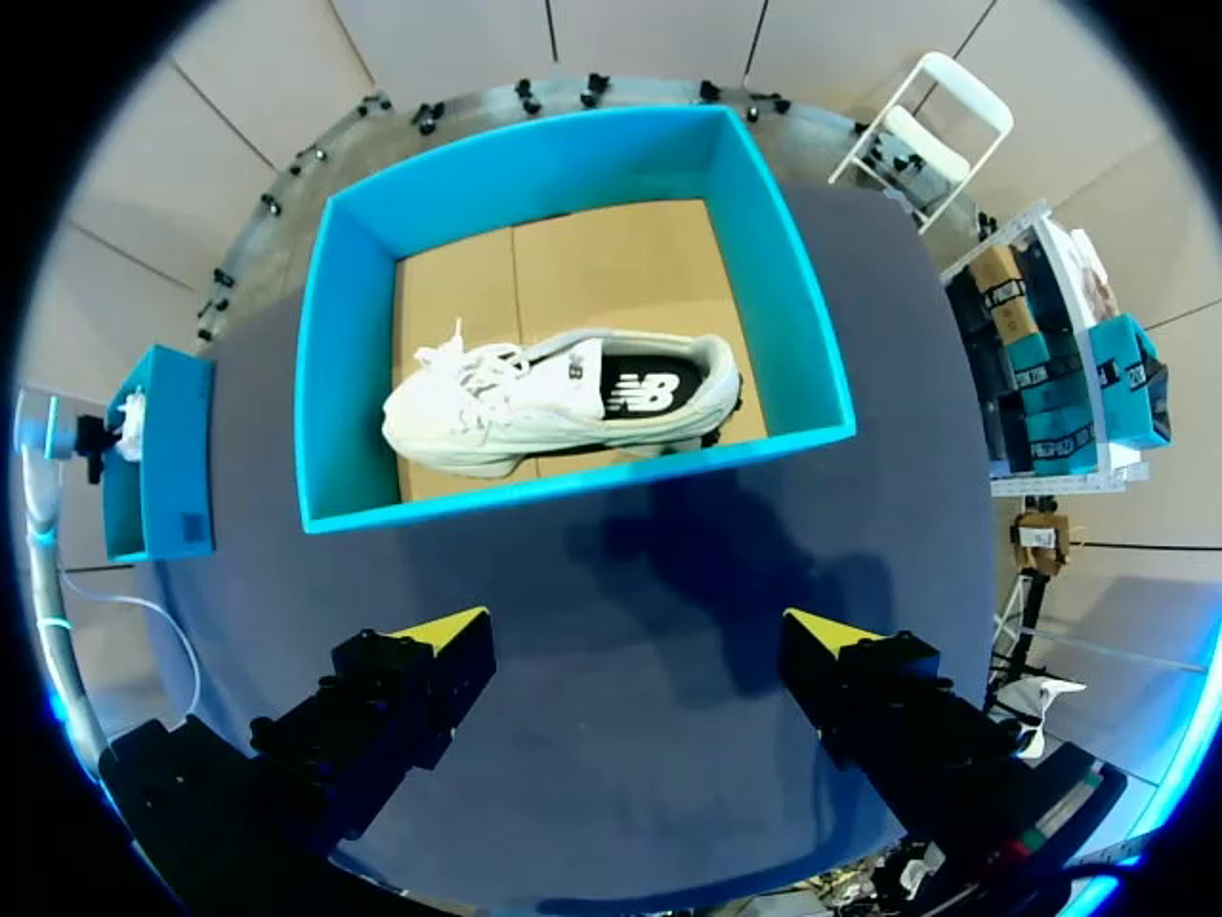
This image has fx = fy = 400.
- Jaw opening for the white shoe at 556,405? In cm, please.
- 8.0 centimeters
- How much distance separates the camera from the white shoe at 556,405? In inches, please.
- 9.6 inches
